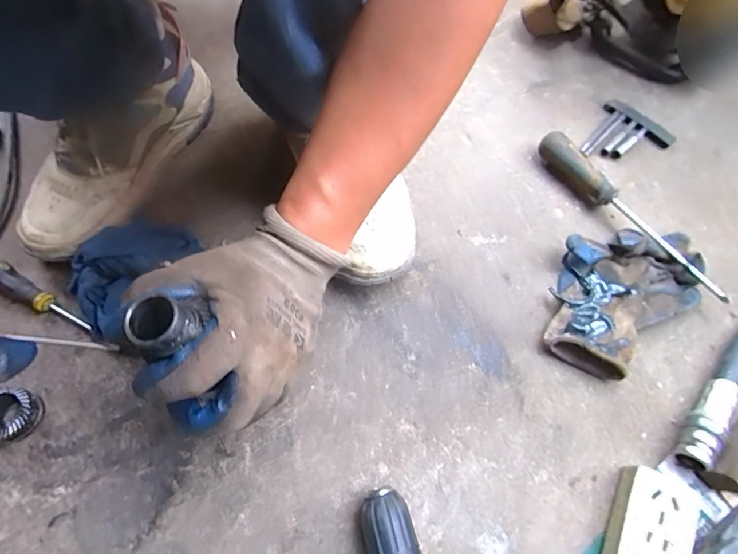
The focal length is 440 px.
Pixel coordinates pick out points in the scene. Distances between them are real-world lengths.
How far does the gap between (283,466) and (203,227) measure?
0.900ft

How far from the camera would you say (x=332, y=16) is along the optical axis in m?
0.263

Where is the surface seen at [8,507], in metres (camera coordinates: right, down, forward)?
(-0.318, 0.204, 0.378)

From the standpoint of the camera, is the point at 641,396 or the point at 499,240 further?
the point at 499,240

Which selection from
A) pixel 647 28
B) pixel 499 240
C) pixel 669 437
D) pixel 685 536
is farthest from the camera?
pixel 647 28

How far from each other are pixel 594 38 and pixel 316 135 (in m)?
0.536

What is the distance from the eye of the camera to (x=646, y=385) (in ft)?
1.419

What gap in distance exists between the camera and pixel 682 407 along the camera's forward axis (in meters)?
0.418

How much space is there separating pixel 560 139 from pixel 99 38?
0.466m

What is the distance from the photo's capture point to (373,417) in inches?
16.35

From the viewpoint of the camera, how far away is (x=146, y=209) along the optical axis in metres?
0.496

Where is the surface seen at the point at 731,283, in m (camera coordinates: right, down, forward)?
(0.383, 0.008, 0.476)

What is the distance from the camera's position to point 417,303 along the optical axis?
0.466 m

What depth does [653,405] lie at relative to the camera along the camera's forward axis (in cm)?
42.4

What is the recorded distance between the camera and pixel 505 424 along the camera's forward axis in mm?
413

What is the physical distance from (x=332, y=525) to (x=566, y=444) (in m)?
0.224

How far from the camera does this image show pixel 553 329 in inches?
17.45

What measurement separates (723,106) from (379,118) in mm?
532

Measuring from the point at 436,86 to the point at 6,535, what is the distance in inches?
19.58

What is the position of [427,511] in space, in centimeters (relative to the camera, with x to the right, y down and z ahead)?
(5.1, 20.5, 38.3)

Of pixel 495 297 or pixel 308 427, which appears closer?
pixel 308 427

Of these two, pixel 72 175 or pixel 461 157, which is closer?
pixel 72 175

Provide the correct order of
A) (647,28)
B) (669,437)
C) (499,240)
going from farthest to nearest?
(647,28)
(499,240)
(669,437)
